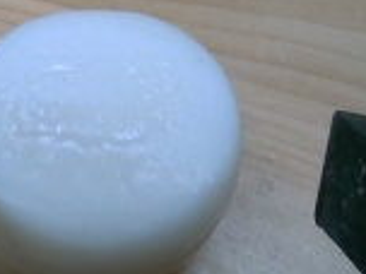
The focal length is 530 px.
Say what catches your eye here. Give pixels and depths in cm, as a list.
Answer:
- white ball (99,147): 10.5 cm

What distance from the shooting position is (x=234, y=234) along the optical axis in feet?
0.46

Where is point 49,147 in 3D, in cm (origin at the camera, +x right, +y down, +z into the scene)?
(-2.7, 0.2, 10.3)

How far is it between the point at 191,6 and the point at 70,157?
9.5 cm

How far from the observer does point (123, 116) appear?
0.361ft

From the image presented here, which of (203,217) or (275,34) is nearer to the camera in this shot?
(203,217)

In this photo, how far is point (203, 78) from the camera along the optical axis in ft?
0.39

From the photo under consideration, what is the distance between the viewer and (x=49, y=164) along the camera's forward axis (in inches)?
3.98

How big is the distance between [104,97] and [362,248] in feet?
0.18

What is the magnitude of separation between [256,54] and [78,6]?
60mm

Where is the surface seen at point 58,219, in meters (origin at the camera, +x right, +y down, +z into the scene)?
(-0.024, 0.016, 0.097)

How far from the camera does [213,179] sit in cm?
10.8

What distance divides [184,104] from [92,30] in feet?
0.09

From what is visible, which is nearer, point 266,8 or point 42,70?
point 42,70

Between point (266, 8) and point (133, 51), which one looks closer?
point (133, 51)

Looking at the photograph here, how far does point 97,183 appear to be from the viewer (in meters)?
0.10

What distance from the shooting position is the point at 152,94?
114 millimetres

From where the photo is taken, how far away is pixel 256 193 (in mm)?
147
